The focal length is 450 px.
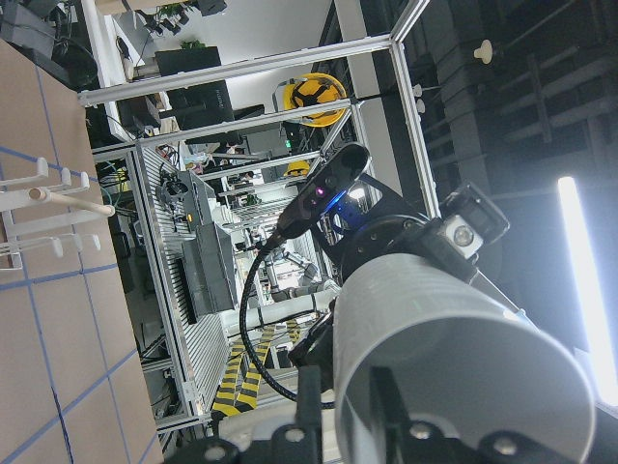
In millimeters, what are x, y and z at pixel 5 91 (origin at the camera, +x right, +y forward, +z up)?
(-578, 841, 269)

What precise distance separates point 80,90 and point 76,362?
30.05 inches

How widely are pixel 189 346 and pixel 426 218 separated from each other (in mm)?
1738

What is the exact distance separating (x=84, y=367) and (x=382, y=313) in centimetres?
93.6

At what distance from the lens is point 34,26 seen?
101.6cm

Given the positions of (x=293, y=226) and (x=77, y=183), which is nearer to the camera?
(x=293, y=226)

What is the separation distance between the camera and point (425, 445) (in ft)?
0.36

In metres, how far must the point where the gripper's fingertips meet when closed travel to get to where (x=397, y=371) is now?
0.07

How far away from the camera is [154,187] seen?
1930 mm

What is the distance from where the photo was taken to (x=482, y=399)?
184 mm

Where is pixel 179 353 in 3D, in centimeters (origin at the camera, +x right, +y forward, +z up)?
(-53.2, 180.0, -48.0)

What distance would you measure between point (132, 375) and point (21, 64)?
0.78 m

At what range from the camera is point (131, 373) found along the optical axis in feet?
3.83

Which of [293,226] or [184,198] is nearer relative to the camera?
[293,226]

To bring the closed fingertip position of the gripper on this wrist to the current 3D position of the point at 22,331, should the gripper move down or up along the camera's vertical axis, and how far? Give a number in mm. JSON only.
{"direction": "down", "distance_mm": 101}

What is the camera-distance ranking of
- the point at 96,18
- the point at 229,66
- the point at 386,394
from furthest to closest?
the point at 96,18 > the point at 229,66 > the point at 386,394

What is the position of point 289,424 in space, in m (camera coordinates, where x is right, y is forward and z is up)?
(-0.006, 0.118, -0.050)

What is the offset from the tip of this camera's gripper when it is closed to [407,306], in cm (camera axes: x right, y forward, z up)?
(1.9, -1.5, 3.4)

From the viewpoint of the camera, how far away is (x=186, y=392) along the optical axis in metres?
1.80

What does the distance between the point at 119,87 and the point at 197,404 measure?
4.088 feet

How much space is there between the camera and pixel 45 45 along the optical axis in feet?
3.49

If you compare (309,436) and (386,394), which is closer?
(309,436)

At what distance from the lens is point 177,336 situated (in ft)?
5.90

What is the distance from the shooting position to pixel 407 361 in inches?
8.68

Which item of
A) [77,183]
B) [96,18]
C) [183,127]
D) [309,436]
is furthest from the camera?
[183,127]

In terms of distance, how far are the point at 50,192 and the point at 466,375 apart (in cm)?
53.0

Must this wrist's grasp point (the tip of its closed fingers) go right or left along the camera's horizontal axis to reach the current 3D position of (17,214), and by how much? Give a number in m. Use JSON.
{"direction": "left", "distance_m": 0.532}
